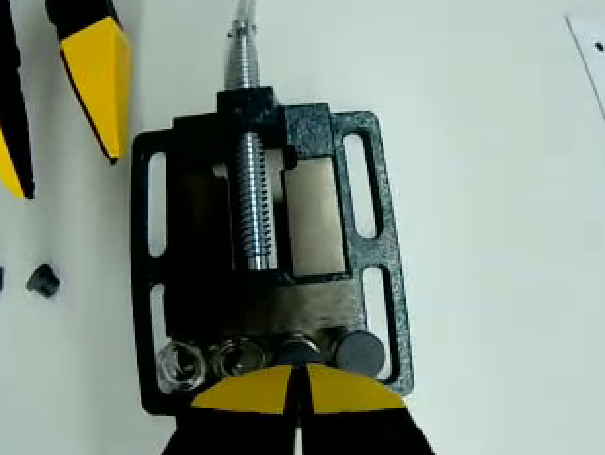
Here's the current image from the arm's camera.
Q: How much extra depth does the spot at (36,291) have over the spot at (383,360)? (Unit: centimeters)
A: around 6.1 cm
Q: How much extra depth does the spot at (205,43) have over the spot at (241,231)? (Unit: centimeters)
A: around 5.6 cm
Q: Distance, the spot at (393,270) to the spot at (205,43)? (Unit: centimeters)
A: around 17.4 cm
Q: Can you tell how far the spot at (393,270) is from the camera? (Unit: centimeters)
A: around 20.4 cm
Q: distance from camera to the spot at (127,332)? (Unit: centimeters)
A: around 20.1 cm
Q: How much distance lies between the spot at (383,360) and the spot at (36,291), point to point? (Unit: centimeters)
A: around 19.3 cm
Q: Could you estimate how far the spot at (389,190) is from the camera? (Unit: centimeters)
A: around 21.2 cm
